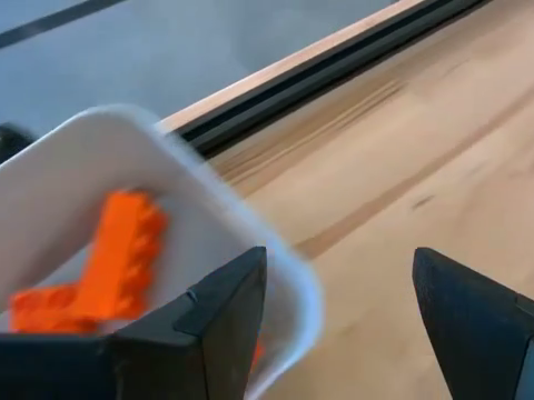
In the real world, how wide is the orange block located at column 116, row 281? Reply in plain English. The orange block located at column 116, row 281 measures 1.2 inches across.
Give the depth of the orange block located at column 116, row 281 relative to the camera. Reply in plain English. From the lens, the orange block located at column 116, row 281 is about 7.1 inches away.
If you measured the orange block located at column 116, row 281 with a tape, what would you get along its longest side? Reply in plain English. Based on the photo, the length of the orange block located at column 116, row 281 is estimated at 2.6 inches.
